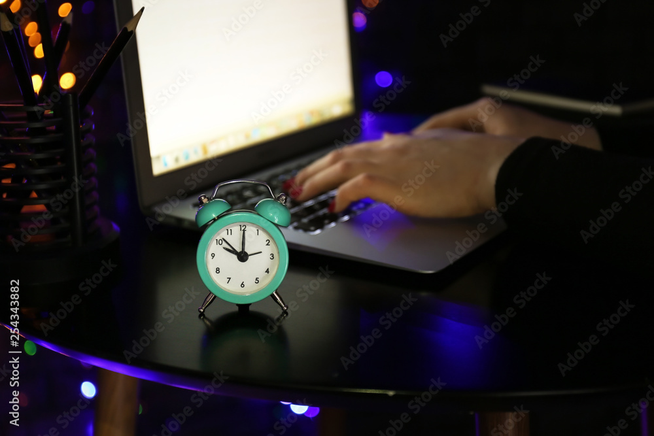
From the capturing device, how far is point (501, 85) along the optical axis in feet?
4.97

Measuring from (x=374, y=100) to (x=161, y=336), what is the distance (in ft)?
5.29

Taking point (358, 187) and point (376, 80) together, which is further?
point (376, 80)

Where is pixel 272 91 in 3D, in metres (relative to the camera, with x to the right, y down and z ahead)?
(-0.09, -0.21, 1.04)

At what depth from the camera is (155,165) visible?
84cm

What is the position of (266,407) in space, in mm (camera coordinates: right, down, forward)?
(-161, 504, 1678)

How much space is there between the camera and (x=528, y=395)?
468mm

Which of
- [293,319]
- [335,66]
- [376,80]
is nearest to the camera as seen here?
[293,319]

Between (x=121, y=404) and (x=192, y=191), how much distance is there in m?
0.31

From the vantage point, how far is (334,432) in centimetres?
117

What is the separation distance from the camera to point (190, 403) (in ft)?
5.42

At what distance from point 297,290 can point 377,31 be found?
1.52m

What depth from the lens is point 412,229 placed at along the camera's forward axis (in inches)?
30.8

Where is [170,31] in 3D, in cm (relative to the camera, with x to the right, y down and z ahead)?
(-21, -25, 86)

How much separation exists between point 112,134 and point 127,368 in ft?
3.44

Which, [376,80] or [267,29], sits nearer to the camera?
[267,29]

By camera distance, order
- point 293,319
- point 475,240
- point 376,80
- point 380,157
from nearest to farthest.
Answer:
point 293,319
point 475,240
point 380,157
point 376,80

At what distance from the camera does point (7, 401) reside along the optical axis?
1292mm

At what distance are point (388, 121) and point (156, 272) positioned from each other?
33.4 inches

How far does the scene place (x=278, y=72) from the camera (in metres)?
1.05

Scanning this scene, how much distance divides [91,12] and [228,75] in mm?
647

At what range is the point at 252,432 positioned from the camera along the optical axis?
1.61 metres

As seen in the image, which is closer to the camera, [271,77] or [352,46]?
[271,77]
